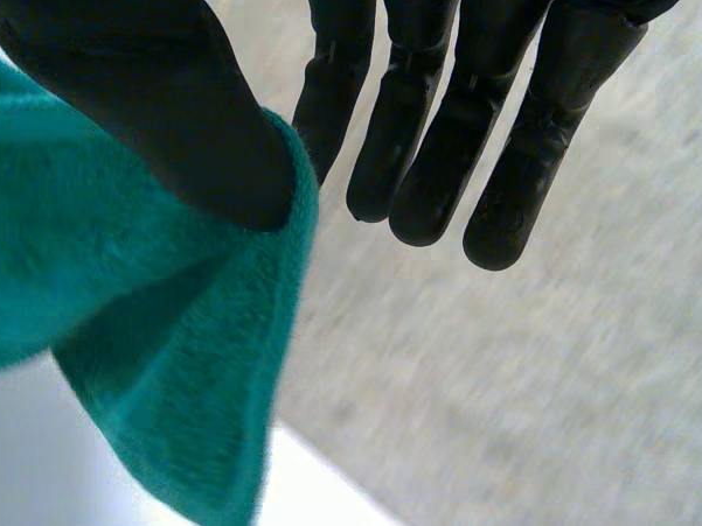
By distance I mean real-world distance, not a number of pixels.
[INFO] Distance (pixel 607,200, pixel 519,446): 0.320 m
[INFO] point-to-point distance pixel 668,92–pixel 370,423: 0.555 m
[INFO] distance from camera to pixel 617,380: 0.539 m
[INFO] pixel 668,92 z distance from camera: 0.546 m
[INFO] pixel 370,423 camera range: 0.613 m
